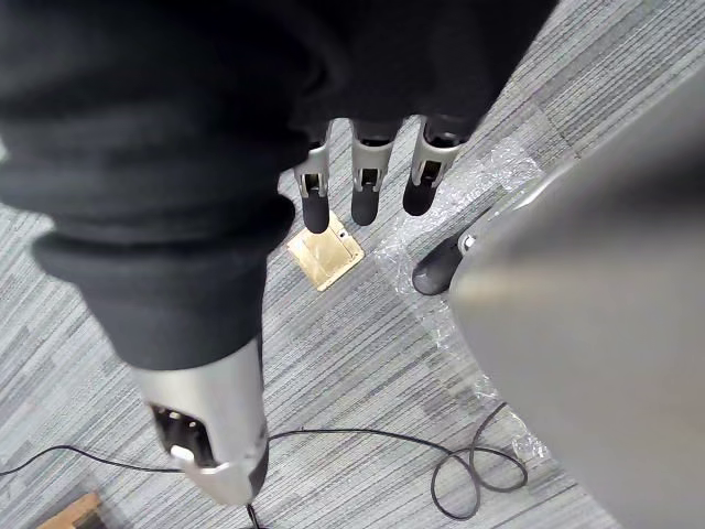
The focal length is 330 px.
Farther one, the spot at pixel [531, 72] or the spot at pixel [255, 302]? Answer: That would be the spot at pixel [531, 72].
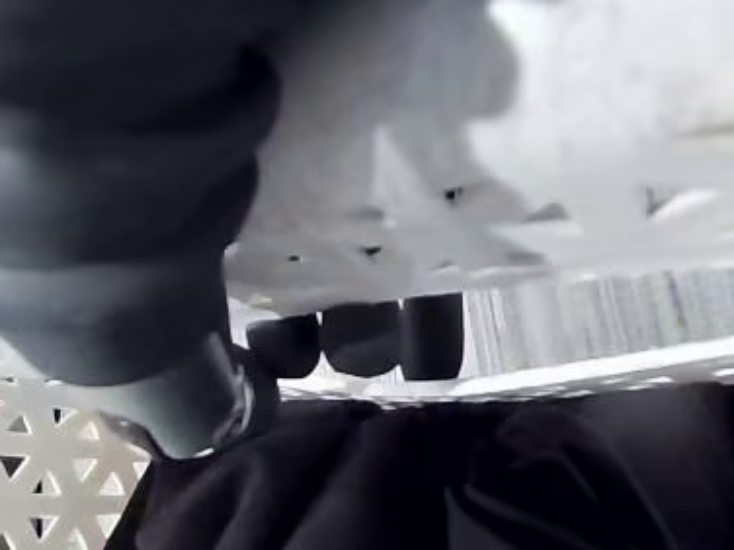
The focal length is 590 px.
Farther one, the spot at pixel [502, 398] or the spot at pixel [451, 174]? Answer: That would be the spot at pixel [502, 398].
